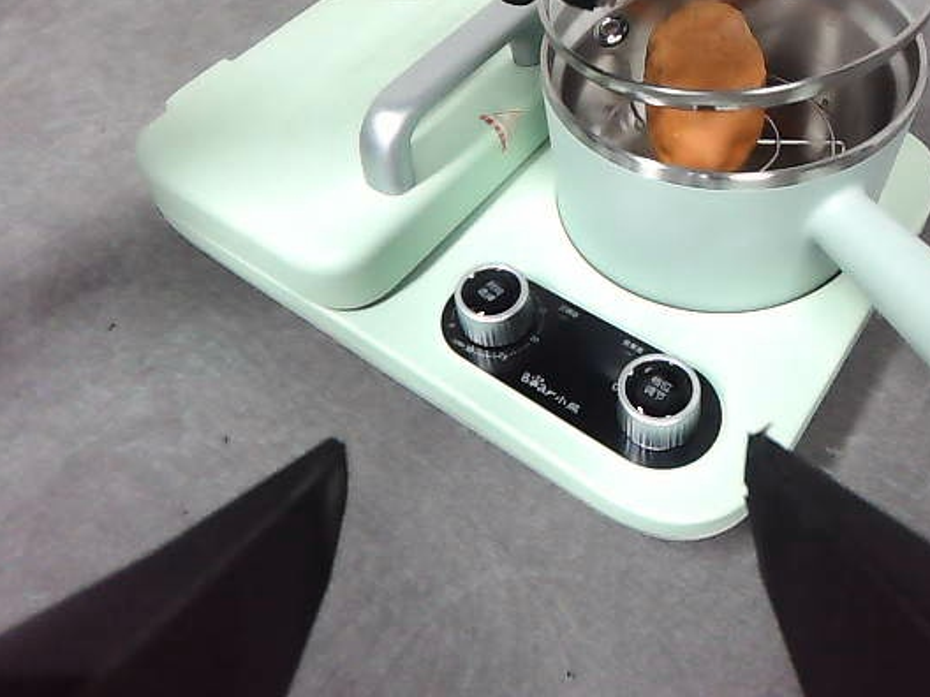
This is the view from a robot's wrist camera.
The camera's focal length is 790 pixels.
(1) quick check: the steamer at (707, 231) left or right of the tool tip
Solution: right
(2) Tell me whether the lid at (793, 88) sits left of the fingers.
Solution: No.
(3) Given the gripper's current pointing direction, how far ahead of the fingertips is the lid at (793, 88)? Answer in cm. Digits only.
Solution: 19.2
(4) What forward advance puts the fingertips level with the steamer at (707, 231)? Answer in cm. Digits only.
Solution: 19.7
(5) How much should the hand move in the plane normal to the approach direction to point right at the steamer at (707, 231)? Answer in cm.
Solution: 6.5 to the right, 2.8 down
